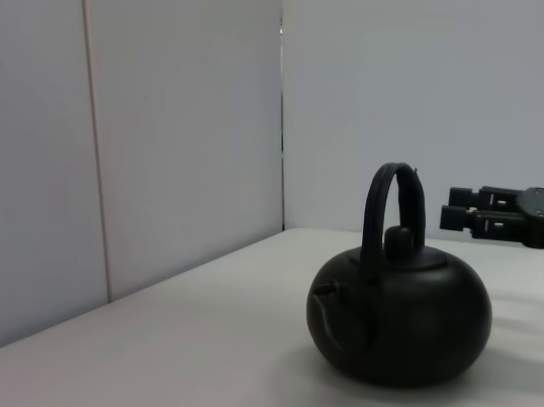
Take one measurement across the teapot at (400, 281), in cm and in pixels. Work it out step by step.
Actual span ≈ 11.6 cm
Endpoints: (312, 335), (449, 253)
Span in pixels = √((449 − 312)² + (335 − 253)²) = 160 px
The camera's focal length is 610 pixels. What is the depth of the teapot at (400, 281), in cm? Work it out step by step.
Depth = focal length × actual span / span in pixels = 610 × 11.6 / 160 = 44.2 cm
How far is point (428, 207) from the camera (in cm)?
89.7
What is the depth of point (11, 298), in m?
0.552
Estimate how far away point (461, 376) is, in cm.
45.9
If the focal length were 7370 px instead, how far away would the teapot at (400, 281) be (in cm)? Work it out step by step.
Depth = focal length × actual span / span in pixels = 7370 × 11.6 / 160 = 534.3 cm
